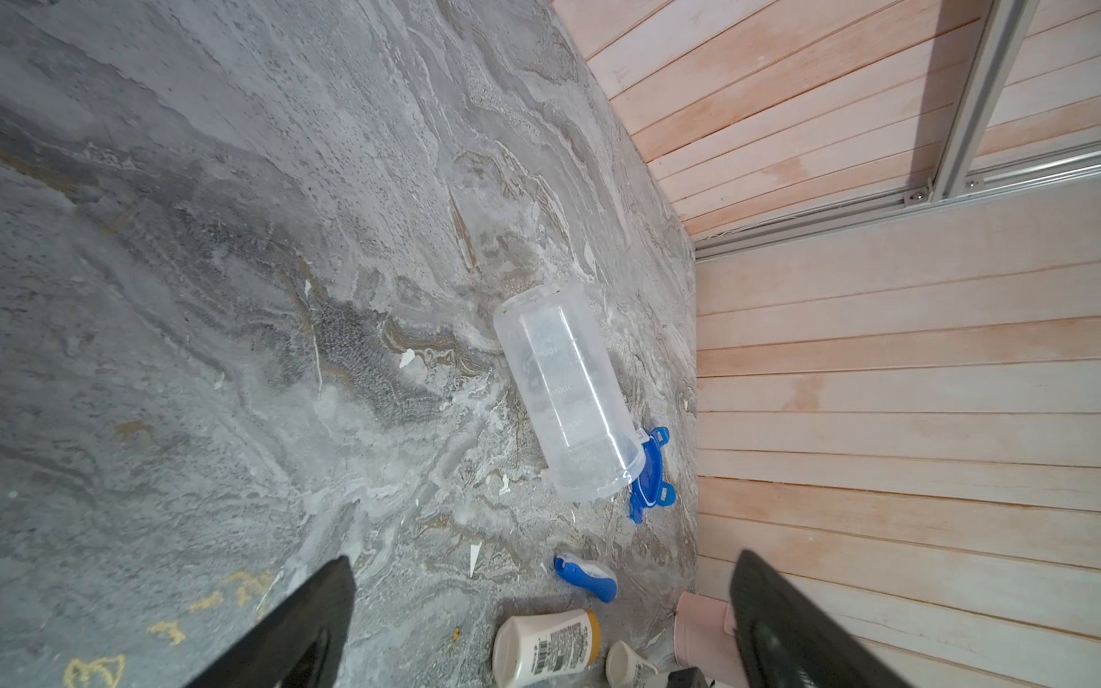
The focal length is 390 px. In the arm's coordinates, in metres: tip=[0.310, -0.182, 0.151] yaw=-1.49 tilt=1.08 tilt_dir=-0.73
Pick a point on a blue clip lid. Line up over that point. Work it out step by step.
Blue clip lid: at (651, 493)
Going straight down, the gripper lands at: (297, 508)
Error right in the image ≈ 0.413 m
Error up in the image ≈ -0.042 m (measured parallel to the ground, though from here the point appears above the landing spot)
Image right, in the arm's axes = (cos(yaw), sin(yaw)) = (cos(-1.49), sin(-1.49)) = (0.081, -0.997)
Image up, in the arm's axes = (-sin(yaw), cos(yaw)) = (0.997, 0.081)
Move = error right * image right + error up * image up = 0.413 * (0.081, -0.997) + (-0.042) * (0.997, 0.081) = (-0.008, -0.415) m
New position = tip + move = (0.310, -0.182) + (-0.008, -0.415) = (0.302, -0.597) m
Distance to move = sqrt((-0.008)^2 + (-0.415)^2) = 0.415 m
Already lined up (within 0.02 m)? 0.415 >= 0.02, so no
